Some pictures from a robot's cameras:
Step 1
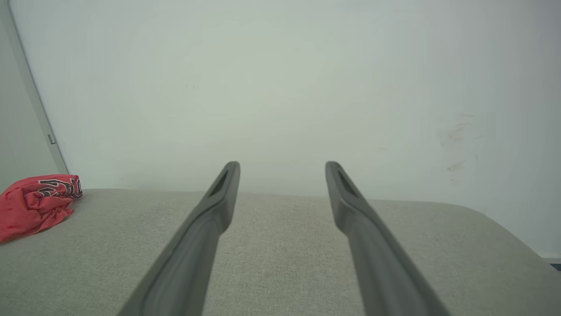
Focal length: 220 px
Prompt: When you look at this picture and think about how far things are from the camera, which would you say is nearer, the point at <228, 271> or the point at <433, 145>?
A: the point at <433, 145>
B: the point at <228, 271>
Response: B

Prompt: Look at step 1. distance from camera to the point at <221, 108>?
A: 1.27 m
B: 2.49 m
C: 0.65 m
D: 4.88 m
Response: C

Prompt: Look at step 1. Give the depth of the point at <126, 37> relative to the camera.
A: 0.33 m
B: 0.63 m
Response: B

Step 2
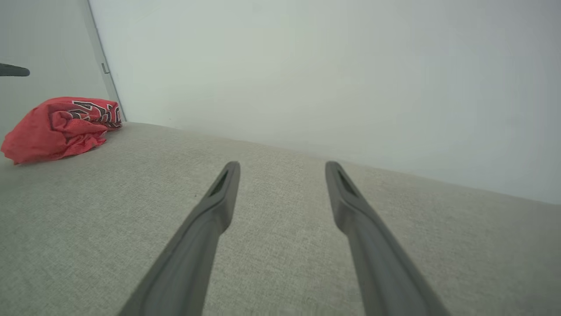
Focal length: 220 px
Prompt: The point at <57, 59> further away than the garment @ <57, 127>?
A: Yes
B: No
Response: A

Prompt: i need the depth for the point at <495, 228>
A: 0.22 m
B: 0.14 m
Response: A

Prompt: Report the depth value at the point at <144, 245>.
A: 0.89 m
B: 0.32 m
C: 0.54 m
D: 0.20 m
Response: D

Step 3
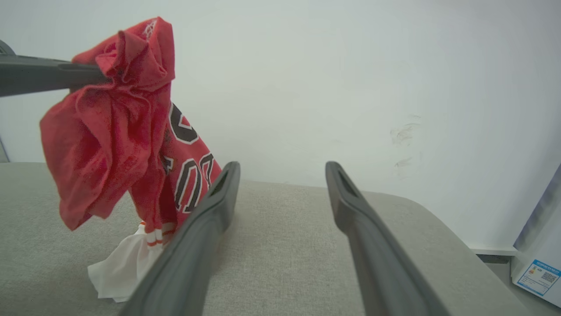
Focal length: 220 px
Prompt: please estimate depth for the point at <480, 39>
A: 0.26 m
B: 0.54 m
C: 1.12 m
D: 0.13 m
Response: B

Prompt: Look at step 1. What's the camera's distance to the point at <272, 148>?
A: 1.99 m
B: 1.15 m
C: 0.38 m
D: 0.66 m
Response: D

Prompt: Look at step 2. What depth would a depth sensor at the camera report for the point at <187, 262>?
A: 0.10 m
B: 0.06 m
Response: B

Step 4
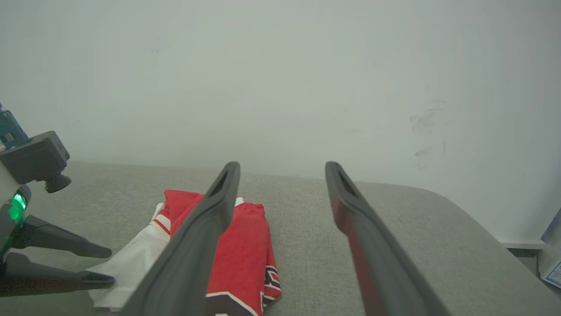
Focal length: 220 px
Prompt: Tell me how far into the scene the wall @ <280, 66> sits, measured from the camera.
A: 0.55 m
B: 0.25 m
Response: A

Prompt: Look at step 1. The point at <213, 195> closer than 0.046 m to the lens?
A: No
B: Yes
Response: A

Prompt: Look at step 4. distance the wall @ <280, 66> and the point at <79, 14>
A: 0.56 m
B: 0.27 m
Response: A

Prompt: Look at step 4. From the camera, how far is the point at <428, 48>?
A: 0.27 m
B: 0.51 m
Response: B

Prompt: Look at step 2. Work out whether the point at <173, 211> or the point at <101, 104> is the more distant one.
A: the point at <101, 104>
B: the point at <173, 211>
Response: A

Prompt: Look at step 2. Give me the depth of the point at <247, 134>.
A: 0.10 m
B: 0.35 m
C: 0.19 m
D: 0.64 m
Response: D

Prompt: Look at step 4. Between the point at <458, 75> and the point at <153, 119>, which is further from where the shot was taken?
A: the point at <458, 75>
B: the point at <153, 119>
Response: B

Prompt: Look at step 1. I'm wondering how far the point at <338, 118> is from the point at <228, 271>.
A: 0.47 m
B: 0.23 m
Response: A

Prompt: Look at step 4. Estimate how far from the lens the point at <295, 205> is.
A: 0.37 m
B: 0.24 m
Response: A

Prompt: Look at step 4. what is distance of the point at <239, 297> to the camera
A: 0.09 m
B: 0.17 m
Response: B

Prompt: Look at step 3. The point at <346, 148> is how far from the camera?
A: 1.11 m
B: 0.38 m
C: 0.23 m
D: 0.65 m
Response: D

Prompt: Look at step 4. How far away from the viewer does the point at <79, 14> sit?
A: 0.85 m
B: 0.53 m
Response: B

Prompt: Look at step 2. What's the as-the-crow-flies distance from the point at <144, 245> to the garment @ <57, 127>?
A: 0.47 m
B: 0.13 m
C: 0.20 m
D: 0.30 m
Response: D

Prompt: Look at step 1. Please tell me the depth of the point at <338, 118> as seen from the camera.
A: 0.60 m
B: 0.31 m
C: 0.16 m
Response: A

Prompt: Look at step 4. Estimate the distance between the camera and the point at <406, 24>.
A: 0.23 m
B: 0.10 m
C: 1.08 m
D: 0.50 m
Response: D

